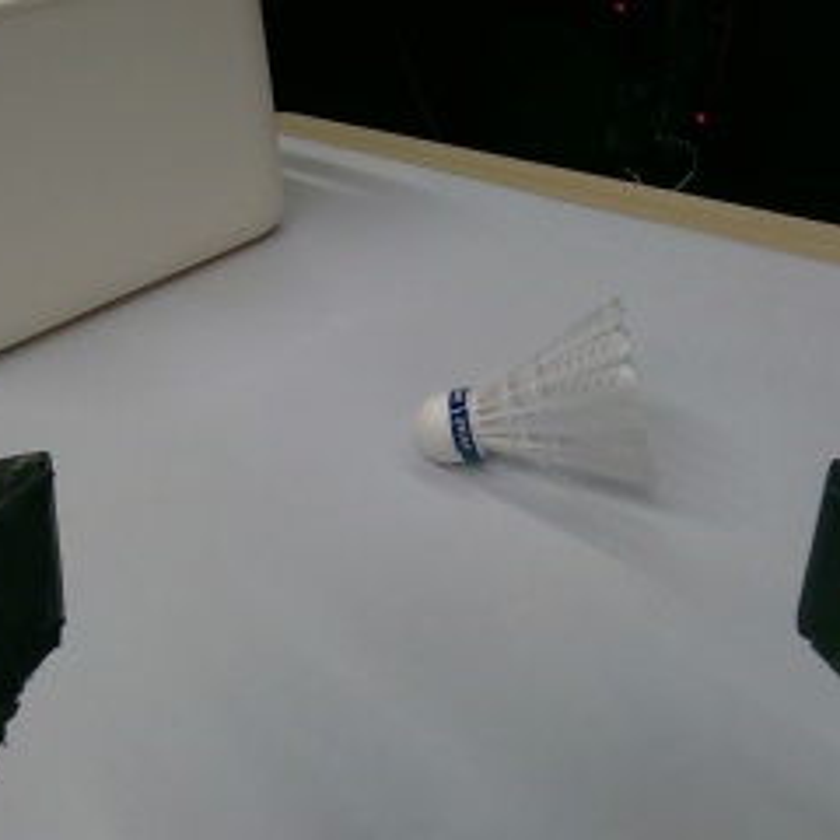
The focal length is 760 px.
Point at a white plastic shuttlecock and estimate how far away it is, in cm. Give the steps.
Location: (558, 418)
Endpoints: (418, 423), (633, 391)
Size in the image = √((633 - 418)² + (423 - 391)²) = 217 px
Actual size ≈ 7.3 cm
Depth = focal length × actual size / size in the image = 760 × 7.3 / 217 = 25.6 cm
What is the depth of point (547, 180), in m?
0.536
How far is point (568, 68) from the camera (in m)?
1.351
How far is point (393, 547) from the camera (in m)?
0.243
